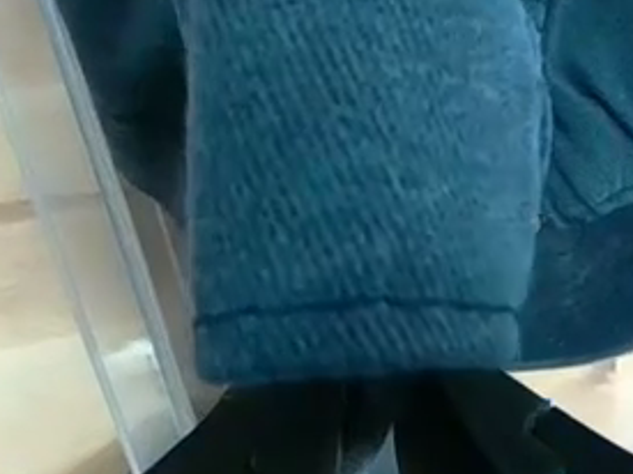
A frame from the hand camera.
Which of these is closer to the viewer: the spot at pixel (256,65) or the spot at pixel (24,442)? -> Of the spot at pixel (256,65) and the spot at pixel (24,442), the one in front from the camera's view is the spot at pixel (256,65).
Which of these is closer to the viewer: the spot at pixel (304,81) or the spot at pixel (136,242)? -> Of the spot at pixel (304,81) and the spot at pixel (136,242), the one in front from the camera's view is the spot at pixel (304,81).
how far away is the spot at pixel (258,461) from the camera in this shot
Measure in metres. -> The estimated depth of the spot at pixel (258,461) from the camera is 0.063 meters.
